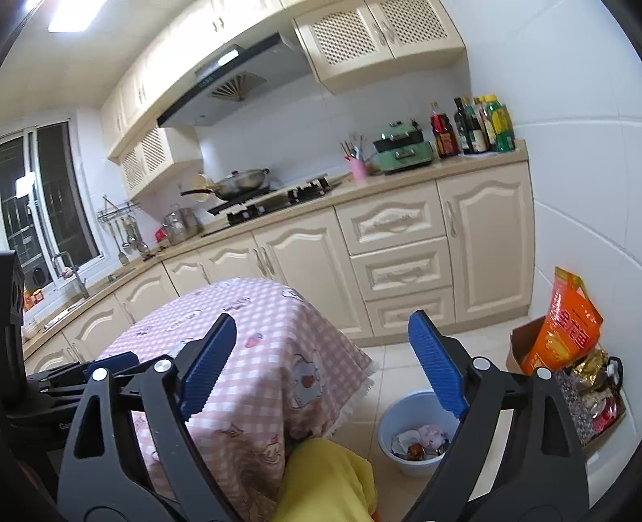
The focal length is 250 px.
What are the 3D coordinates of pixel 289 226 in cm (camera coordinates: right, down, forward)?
(-14.1, -8.9, 104.2)

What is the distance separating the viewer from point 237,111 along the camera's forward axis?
146.9cm

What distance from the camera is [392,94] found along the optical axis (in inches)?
46.87

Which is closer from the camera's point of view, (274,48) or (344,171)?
(274,48)

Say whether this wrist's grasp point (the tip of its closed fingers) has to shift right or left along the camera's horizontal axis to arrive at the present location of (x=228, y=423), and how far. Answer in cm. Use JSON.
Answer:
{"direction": "left", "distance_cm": 10.2}

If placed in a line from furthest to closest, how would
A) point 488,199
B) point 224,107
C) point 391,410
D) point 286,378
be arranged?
1. point 224,107
2. point 488,199
3. point 391,410
4. point 286,378

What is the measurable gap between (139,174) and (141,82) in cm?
75.5

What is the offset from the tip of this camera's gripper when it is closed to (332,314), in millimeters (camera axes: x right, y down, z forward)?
(44, 285, 1033)

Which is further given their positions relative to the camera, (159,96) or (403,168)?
(159,96)

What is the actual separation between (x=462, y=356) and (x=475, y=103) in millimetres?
1165

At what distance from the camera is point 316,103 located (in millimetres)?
1328

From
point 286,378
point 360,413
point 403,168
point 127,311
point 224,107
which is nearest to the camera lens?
point 286,378

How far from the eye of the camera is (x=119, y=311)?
3.337ft

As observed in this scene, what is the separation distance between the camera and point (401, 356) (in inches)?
41.56

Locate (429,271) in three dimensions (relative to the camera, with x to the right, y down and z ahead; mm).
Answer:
(438, 96, 948)

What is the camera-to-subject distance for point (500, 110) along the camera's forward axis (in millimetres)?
667

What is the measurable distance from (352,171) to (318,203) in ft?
1.458

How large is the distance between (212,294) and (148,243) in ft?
5.811

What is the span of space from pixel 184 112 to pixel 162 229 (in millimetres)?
954

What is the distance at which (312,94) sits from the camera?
4.302ft

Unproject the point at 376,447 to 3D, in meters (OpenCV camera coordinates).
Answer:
(0.194, 0.719, 0.661)

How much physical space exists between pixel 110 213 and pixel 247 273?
1459 millimetres

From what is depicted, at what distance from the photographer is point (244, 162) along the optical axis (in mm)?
1595

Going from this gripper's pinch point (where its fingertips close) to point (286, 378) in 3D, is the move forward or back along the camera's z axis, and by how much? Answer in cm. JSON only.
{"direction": "forward", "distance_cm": 16.0}

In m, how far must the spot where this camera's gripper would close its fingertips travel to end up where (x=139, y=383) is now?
0.096

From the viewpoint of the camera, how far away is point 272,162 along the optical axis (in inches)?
60.62
